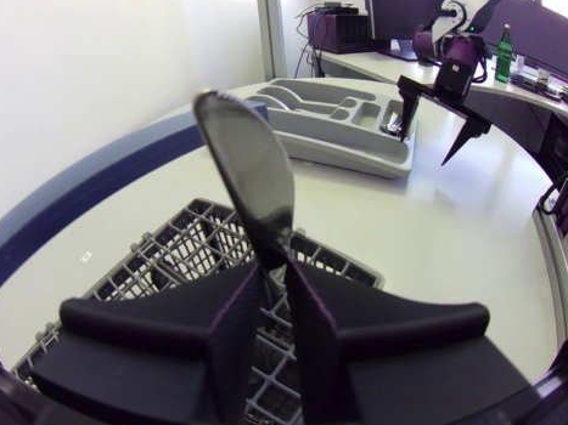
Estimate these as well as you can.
(1) which one closer to camera, the point at column 172, row 24 or the point at column 397, row 259?
(A) the point at column 397, row 259
(B) the point at column 172, row 24
Solution: A
(2) In terms of distance to the camera, which is greater: the point at column 404, row 231 or the point at column 302, row 20?
(A) the point at column 302, row 20
(B) the point at column 404, row 231
Solution: A
(3) Estimate the distance that separates the point at column 302, row 20 and the point at column 504, row 203.
(A) 134 cm
(B) 449 cm
(C) 245 cm
Solution: A
(4) What is the distance between the point at column 397, row 259 and the point at column 461, row 152, measured point to point?
(A) 31 cm
(B) 118 cm
(C) 60 cm
(D) 16 cm
Solution: A
(5) Which is farther away in this picture, the point at column 461, row 152 or the point at column 504, row 203?
(A) the point at column 461, row 152
(B) the point at column 504, row 203
Solution: A
(6) how far is it the point at column 404, row 231 to the point at column 499, row 294
(A) 9 cm
(B) 3 cm
(C) 5 cm
(D) 15 cm
Solution: D
(7) Work out how far the point at column 499, row 294 is from the camera's viewpoint.
(A) 108 cm
(B) 50 cm
(C) 23 cm
Solution: C
